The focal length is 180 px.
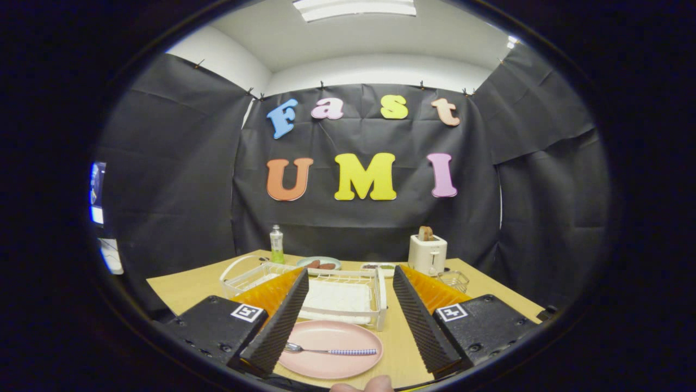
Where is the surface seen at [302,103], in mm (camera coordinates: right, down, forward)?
(-379, -826, 1070)

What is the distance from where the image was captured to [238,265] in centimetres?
57.9

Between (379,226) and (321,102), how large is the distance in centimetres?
105.8

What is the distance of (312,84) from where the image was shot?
1138mm

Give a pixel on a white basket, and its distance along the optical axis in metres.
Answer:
(248, 275), 0.387 metres

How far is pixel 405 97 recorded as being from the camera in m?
1.046

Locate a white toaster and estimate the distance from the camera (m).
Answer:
(427, 253), 0.582 m

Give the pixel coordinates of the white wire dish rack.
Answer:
[348, 294]

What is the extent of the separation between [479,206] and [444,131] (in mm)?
612

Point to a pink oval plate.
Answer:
(331, 359)

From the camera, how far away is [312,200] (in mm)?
981

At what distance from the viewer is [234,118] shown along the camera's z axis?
2.965 feet

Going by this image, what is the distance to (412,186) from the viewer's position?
3.145 feet

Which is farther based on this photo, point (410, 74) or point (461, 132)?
point (410, 74)

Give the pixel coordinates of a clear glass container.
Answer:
(454, 279)

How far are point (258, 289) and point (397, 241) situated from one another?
90.4cm

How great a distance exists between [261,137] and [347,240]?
3.222ft

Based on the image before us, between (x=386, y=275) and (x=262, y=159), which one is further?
(x=262, y=159)

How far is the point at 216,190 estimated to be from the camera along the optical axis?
829mm

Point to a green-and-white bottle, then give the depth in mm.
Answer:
(277, 245), 690 mm

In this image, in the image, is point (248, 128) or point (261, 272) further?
point (248, 128)

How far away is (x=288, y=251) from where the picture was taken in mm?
944

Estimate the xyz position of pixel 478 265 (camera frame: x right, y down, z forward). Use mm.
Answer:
(818, 484, 847)
